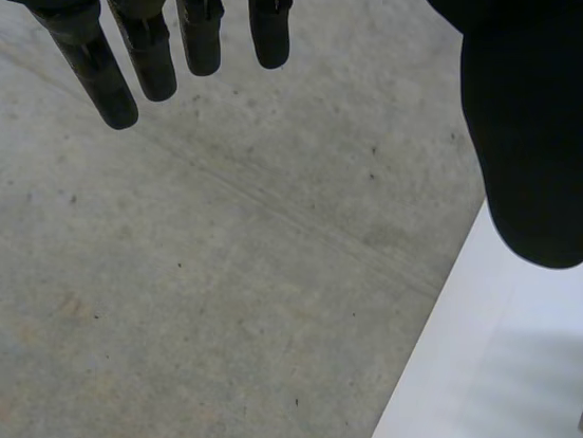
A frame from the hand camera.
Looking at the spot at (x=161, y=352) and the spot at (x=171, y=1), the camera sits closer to the spot at (x=161, y=352).
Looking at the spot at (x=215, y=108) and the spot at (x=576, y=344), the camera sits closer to the spot at (x=576, y=344).
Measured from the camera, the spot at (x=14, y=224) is 53.8 centimeters away.
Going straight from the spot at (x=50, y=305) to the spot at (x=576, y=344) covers 55.3 centimeters.
